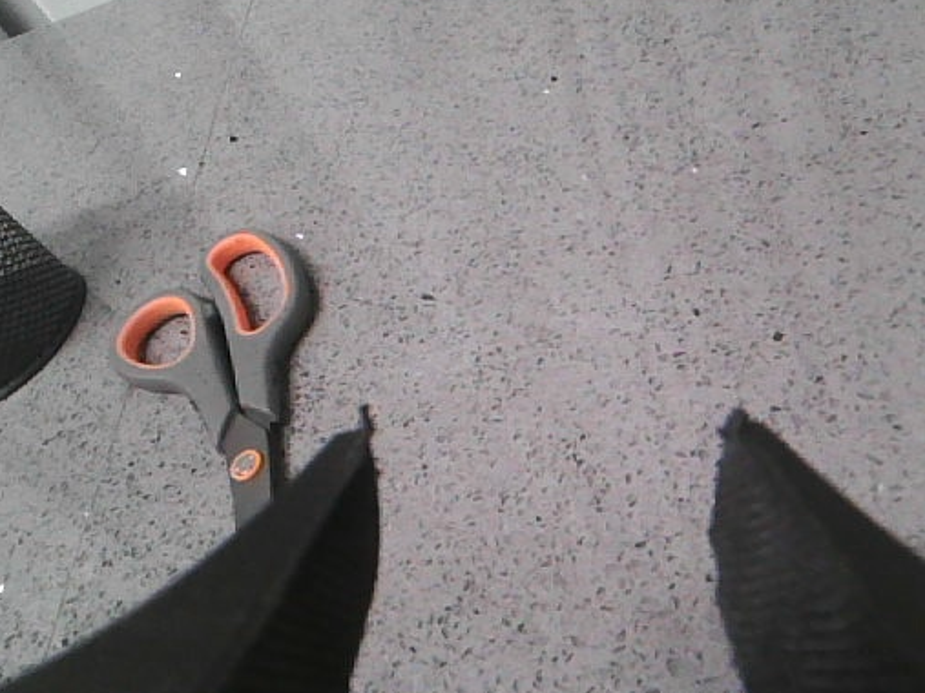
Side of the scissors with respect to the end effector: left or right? left
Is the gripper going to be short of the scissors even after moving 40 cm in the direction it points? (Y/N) N.
